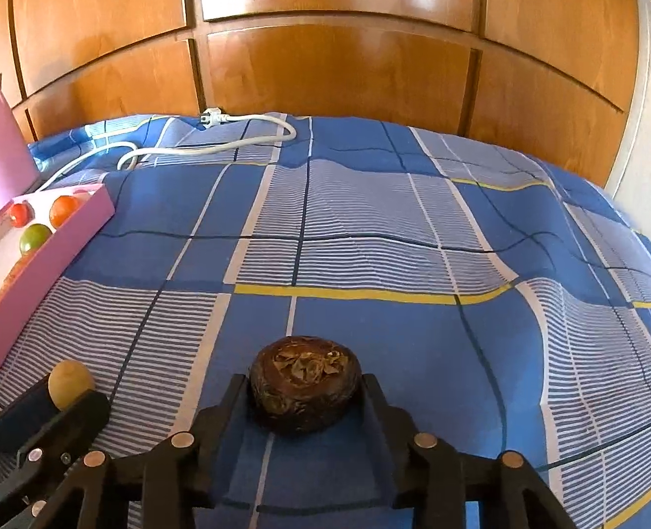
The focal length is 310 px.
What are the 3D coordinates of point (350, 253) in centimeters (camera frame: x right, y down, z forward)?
(1.5, -0.7, 18.8)

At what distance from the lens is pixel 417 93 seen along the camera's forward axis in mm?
376

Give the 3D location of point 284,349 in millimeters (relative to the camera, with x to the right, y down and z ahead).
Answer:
(-16, 32, 112)

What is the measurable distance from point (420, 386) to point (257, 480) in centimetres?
7.8

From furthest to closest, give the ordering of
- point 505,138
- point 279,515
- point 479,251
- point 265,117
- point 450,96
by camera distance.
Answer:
point 505,138
point 450,96
point 265,117
point 479,251
point 279,515

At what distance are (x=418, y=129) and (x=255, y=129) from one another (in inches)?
8.33

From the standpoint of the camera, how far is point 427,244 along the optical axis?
199mm

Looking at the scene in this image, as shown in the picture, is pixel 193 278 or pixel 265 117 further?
pixel 265 117

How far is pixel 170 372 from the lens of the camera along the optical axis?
0.396 feet

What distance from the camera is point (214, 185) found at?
0.24m

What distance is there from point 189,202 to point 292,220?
87 mm

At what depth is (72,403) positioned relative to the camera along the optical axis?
83 mm

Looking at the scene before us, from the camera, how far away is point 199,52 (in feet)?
1.08

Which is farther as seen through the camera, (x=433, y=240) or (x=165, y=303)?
(x=433, y=240)

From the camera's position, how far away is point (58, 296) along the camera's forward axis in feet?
0.49

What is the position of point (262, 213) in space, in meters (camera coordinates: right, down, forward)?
(-0.045, -0.038, 0.219)

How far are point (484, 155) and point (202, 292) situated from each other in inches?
14.45

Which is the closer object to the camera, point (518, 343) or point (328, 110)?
point (518, 343)

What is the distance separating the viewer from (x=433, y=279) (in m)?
0.17

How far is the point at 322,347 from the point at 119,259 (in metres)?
0.16

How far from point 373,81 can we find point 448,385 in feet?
1.30

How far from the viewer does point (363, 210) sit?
0.22 m

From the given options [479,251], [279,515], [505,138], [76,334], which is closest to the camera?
[279,515]
